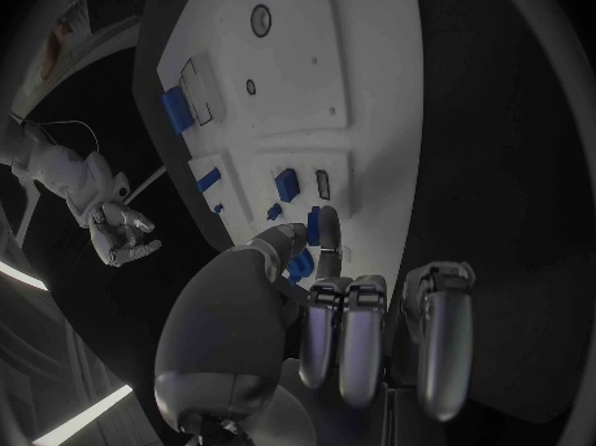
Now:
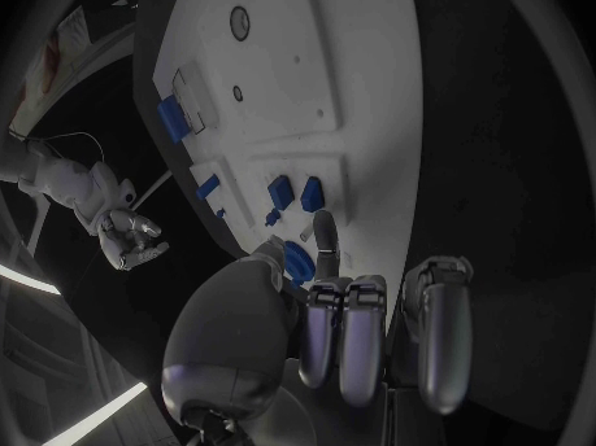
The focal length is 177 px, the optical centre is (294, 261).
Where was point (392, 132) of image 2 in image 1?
[396, 132]
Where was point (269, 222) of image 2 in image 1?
[270, 216]
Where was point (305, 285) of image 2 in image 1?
[303, 283]
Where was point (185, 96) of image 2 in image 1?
[193, 87]
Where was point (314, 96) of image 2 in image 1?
[328, 95]
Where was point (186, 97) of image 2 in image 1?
[194, 88]
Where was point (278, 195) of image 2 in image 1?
[285, 187]
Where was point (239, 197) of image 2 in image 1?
[240, 192]
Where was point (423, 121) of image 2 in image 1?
[423, 124]
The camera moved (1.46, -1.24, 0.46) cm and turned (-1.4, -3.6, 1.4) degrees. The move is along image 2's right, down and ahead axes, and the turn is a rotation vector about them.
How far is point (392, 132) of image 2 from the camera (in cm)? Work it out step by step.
Match in image 1: (396, 132)
Lens distortion: too large to triangulate
Depth by eye ≈ 8.3 cm
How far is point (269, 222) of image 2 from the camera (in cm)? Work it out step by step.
Match in image 1: (270, 216)
Lens distortion: too large to triangulate
Depth by eye ≈ 22.1 cm
